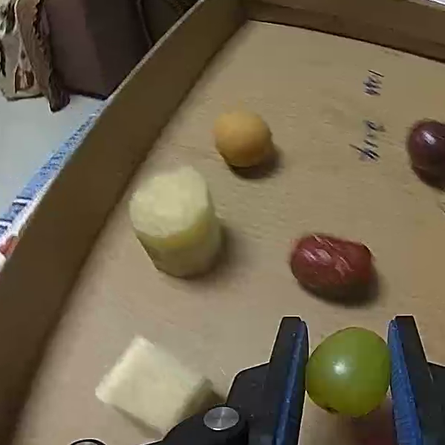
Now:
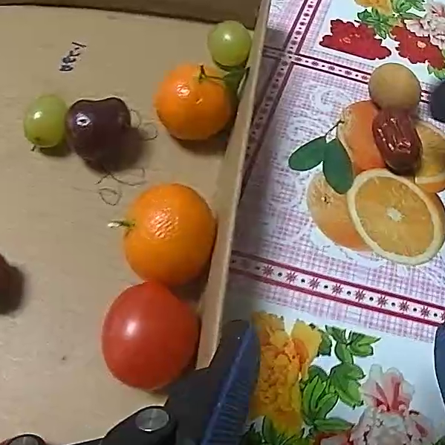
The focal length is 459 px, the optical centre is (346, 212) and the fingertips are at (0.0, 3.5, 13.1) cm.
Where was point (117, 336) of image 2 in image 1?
out of view
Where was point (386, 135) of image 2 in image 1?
out of view
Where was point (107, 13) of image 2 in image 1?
[383, 48]
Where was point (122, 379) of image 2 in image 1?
out of view
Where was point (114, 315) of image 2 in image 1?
out of view
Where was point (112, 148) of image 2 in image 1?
out of view
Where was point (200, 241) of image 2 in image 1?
out of view
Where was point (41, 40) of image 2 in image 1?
[326, 61]
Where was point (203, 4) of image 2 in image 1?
out of view
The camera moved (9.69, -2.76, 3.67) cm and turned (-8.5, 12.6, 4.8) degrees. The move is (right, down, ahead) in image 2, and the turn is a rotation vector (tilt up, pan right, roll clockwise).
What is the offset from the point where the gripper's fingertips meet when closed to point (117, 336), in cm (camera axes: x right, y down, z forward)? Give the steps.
In image 1: out of view, so can't triangulate
Depth ≈ 12.6 cm
Right of the camera ≈ -7.1 cm
Down from the camera ≈ 3.8 cm
From the fingertips = (right, down, depth) - fingertips = (-7.1, 3.8, 12.6) - (0.0, 3.5, 13.1) = (-7.1, 0.3, -0.5) cm
Between the fingers? no
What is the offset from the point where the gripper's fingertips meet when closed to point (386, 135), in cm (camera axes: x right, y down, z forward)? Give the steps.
In image 1: out of view, so can't triangulate
Depth ≈ 21.1 cm
Right of the camera = (x - centre x) · depth / focal length = (386 - 346) · 21.1 / 459 = 1.8 cm
Down from the camera = (y - centre y) · depth / focal length = (135 - 212) · 21.1 / 459 = -3.5 cm
From the fingertips = (right, down, depth) - fingertips = (1.8, -3.5, 21.1) - (0.0, 3.5, 13.1) = (1.8, -7.0, 8.0) cm
Between the fingers? no
